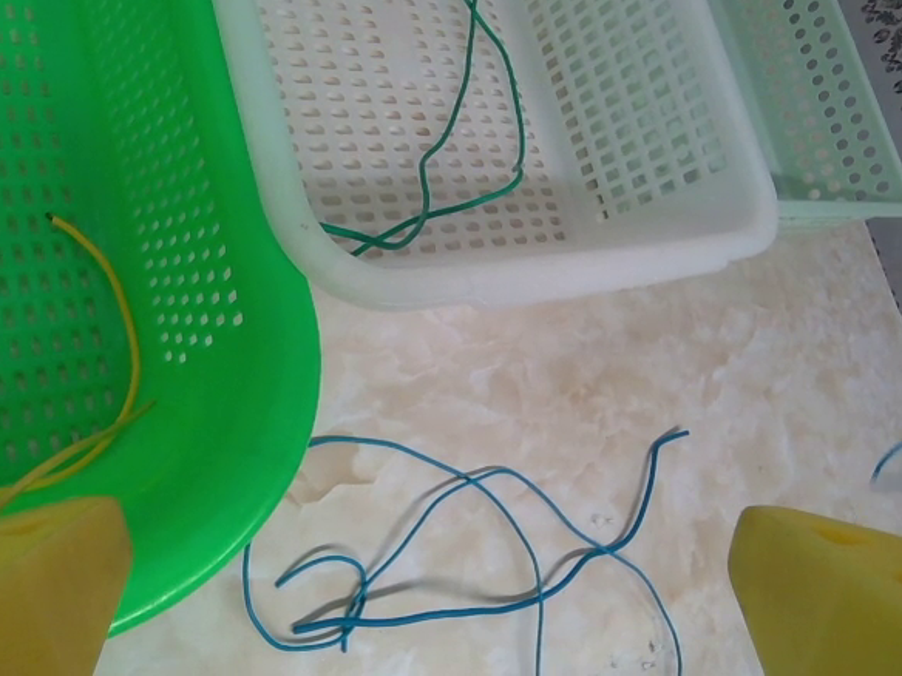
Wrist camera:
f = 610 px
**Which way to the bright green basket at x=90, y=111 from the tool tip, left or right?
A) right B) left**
B)

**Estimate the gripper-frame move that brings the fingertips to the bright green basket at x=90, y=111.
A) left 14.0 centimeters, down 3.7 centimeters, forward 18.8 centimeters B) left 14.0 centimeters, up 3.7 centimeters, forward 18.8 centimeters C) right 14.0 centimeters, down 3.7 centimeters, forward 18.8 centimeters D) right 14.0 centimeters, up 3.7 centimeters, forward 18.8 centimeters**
B)

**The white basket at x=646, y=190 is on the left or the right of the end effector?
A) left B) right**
B)

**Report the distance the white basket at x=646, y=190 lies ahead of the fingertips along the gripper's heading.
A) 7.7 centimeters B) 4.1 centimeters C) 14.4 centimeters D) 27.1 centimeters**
D)

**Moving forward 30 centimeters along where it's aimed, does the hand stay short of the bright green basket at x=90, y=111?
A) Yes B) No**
B)

